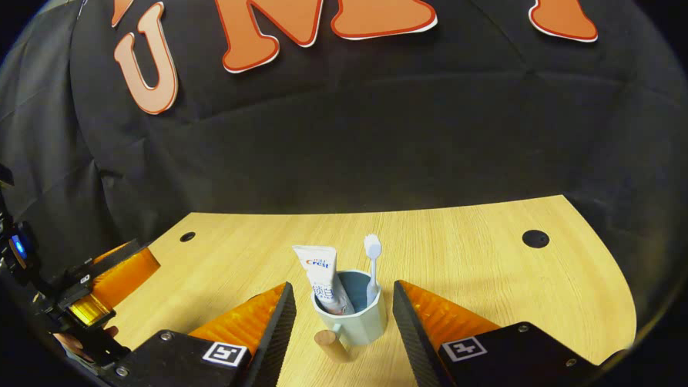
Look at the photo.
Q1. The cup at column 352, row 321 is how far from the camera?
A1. 22.0 centimeters

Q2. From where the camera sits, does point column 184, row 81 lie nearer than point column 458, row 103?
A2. no

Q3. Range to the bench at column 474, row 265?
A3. 34.0 centimeters

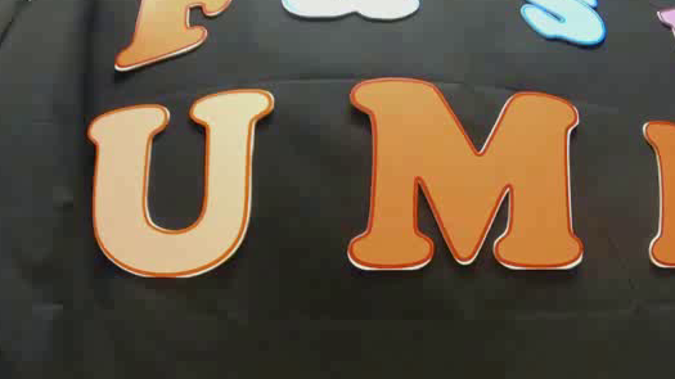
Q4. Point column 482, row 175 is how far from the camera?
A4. 58.9 centimeters

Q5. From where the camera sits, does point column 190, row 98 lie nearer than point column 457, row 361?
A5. no

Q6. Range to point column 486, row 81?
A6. 64.0 centimeters

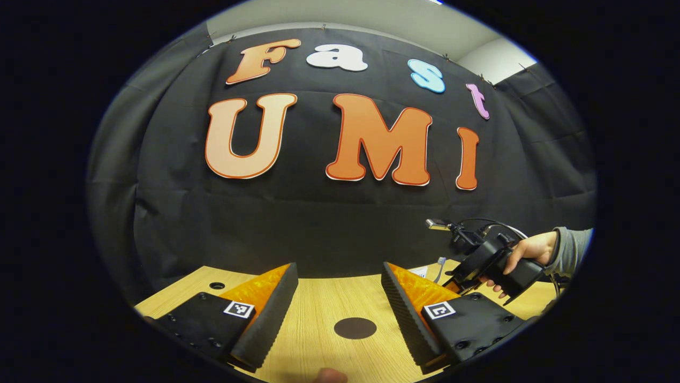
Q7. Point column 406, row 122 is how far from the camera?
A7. 53.9 centimeters

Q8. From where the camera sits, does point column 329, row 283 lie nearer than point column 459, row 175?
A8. yes

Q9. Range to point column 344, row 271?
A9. 56.9 centimeters

